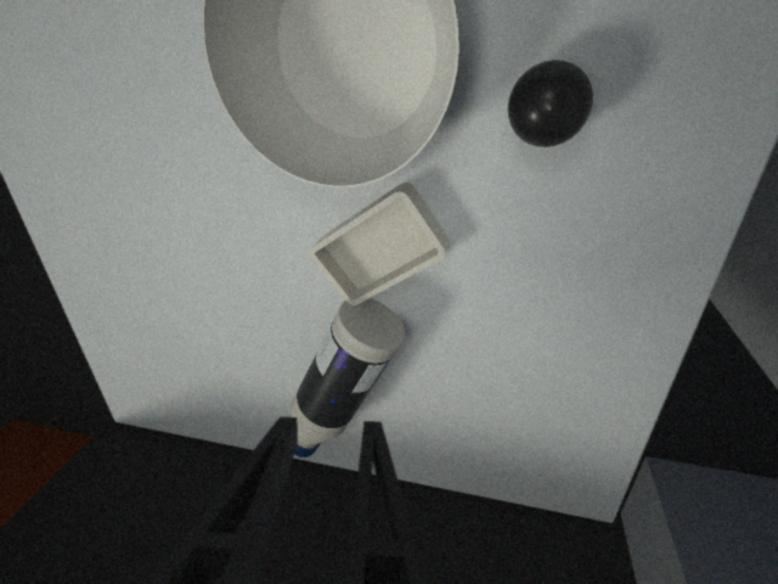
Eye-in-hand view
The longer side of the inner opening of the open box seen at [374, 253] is 0.079 m.
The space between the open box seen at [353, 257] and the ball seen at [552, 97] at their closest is 0.072 m.
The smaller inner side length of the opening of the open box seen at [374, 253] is 0.046 m.
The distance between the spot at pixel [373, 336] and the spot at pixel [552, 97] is 0.185 m.
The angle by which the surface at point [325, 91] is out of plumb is 90°.
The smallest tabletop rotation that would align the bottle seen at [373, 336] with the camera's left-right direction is 64°.
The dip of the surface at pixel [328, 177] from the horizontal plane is 82°.
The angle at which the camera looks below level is 57°.
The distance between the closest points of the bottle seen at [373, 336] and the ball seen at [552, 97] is 0.158 m.
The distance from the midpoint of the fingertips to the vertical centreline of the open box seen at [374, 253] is 0.081 m.
